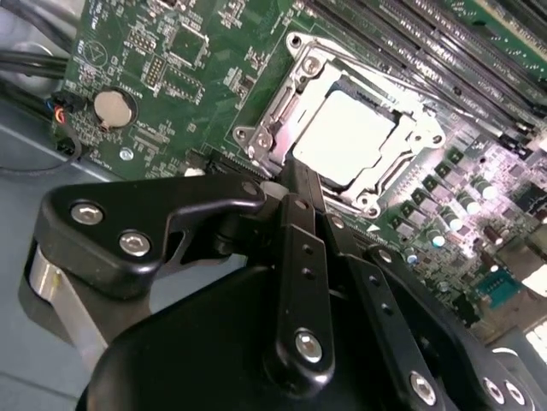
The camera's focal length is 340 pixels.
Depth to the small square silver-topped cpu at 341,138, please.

It's about 182 mm away.

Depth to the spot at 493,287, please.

It's about 232 mm away.

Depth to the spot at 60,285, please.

It's about 71 mm away.

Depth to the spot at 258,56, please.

It's about 171 mm away.

